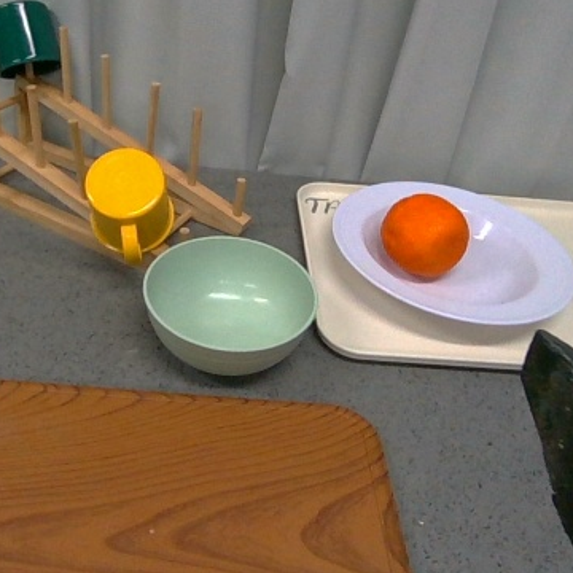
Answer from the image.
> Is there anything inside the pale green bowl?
No, the pale green bowl is empty.
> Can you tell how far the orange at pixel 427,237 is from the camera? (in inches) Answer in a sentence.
The range from the camera to the orange at pixel 427,237 is 22.3 inches.
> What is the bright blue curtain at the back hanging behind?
The curtain at the back is grey, not bright blue, and it hangs behind the rack and the tray.
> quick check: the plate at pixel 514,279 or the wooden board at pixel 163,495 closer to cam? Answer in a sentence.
Of the two, the plate at pixel 514,279 and the wooden board at pixel 163,495, the one nearest the camera is the wooden board.
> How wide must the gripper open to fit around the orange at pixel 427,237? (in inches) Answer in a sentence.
The breadth of the orange at pixel 427,237 is about 3.1 inches.
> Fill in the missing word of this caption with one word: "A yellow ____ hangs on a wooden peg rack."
Mug
